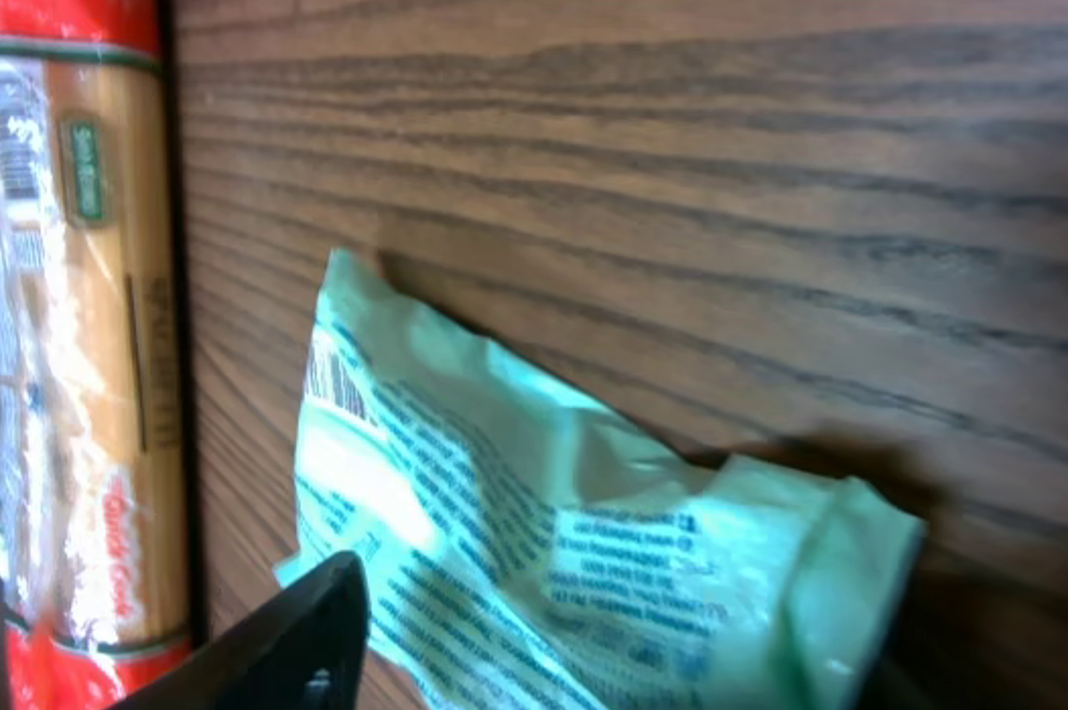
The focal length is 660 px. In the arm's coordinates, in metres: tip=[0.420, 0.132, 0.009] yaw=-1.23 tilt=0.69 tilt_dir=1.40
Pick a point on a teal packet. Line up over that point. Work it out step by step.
Teal packet: pixel (602, 581)
Where the gripper would land: (565, 589)
Error right in the picture: about 0.008 m
Error up in the picture: about 0.006 m
Picture right, in the arm's axes = (cos(yaw), sin(yaw)) = (cos(-1.23), sin(-1.23)) = (0.334, -0.942)
Picture up, in the arm's axes = (-sin(yaw), cos(yaw)) = (0.942, 0.334)
Move = error right * picture right + error up * picture up = 0.008 * (0.334, -0.942) + 0.006 * (0.942, 0.334) = (0.008, -0.006) m
Target = tip + move = (0.420, 0.132) + (0.008, -0.006) = (0.428, 0.126) m
Distance to move = sqrt(0.008^2 + (-0.006)^2) = 0.010 m
Already lined up (within 0.02 m)? 0.010 < 0.02, so yes
